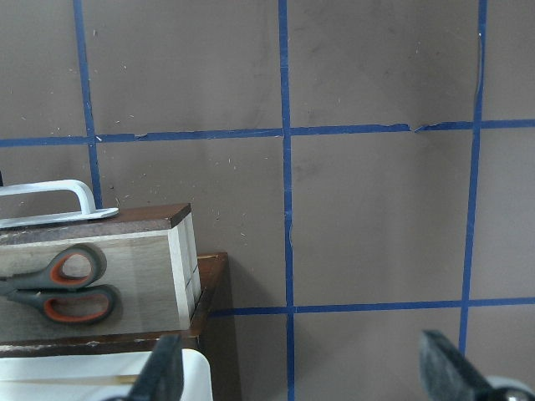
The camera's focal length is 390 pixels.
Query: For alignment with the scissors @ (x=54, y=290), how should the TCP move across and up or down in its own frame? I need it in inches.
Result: 8.3 inches left / 1.7 inches down
